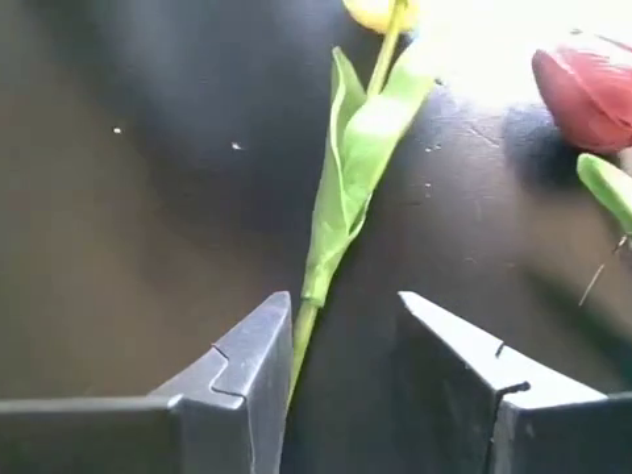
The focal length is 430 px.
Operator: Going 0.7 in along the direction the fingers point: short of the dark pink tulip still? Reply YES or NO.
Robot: YES
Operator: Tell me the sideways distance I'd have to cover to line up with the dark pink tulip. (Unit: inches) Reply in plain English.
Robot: Compared with the fingertips, the dark pink tulip sits off to the side by 3.0 in to the right.
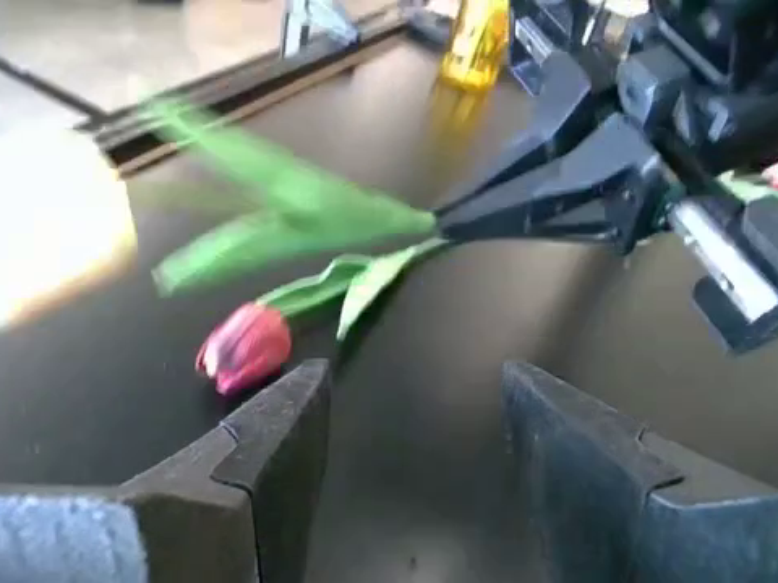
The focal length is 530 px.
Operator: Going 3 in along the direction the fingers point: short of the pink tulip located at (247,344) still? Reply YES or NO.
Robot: YES
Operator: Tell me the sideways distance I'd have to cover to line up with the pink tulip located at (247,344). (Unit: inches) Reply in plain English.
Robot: Compared with the fingertips, the pink tulip located at (247,344) sits off to the side by 2.8 in to the left.
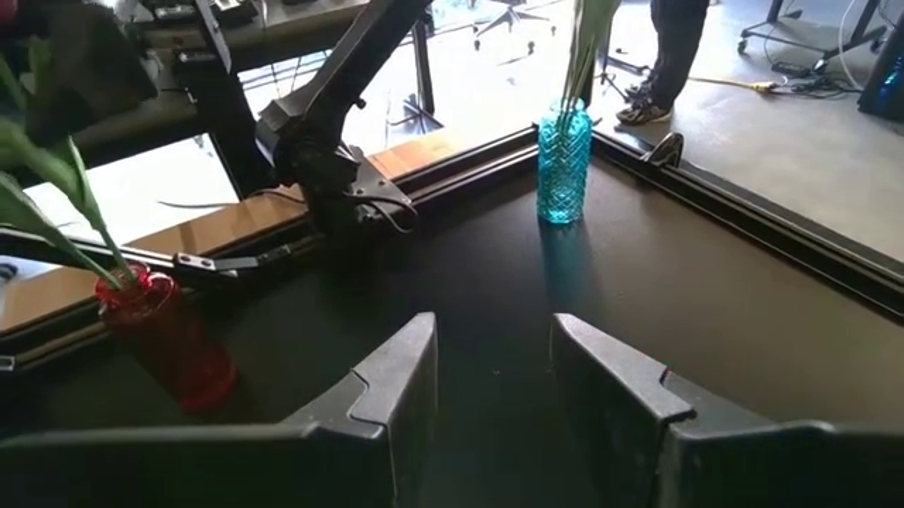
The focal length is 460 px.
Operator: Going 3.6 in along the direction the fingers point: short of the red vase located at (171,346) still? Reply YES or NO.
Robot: YES
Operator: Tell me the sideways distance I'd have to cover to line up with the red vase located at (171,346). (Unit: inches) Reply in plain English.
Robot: Compared with the fingertips, the red vase located at (171,346) sits off to the side by 8.9 in to the left.
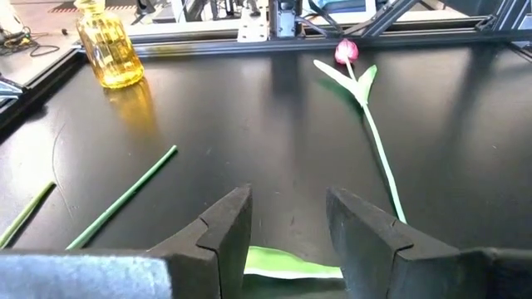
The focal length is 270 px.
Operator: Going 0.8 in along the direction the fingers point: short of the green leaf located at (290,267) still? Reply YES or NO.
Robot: YES
